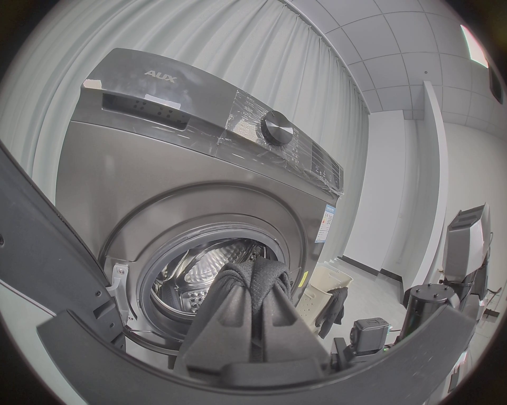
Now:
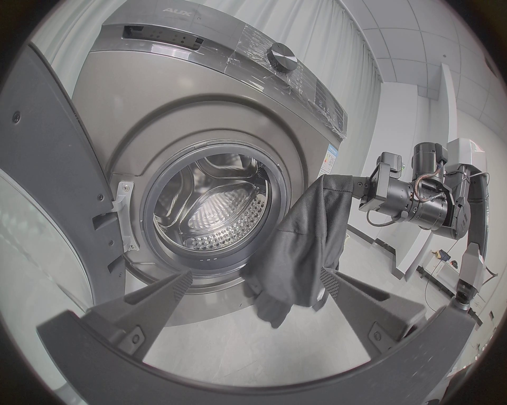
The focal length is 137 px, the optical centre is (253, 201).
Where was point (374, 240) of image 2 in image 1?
[379, 272]
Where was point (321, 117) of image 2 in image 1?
[318, 182]
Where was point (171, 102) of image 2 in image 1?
[162, 192]
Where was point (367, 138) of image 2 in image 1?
[361, 172]
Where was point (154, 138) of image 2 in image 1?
[147, 226]
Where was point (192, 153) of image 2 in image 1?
[186, 242]
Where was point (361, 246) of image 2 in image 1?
[366, 281]
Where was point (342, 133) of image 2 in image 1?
[339, 191]
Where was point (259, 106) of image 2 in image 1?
[254, 186]
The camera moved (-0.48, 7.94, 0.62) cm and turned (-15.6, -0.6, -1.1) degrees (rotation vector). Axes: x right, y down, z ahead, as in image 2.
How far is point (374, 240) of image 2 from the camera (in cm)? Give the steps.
Match in image 1: (379, 272)
Lens distortion: too large to triangulate
Depth ≈ 178.8 cm
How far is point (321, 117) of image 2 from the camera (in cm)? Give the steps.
Match in image 1: (318, 182)
Lens distortion: too large to triangulate
Depth ≈ 27.4 cm
